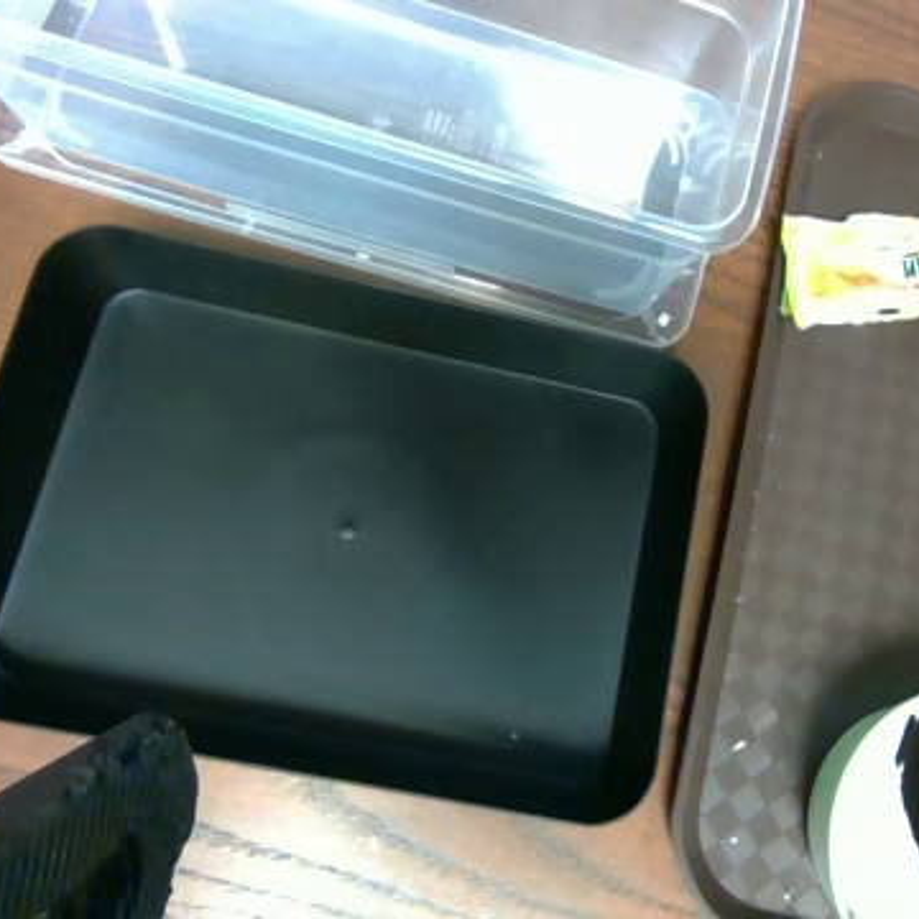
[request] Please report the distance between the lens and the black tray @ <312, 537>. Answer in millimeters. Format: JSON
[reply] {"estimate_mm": 342}
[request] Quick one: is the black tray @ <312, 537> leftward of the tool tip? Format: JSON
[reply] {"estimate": true}
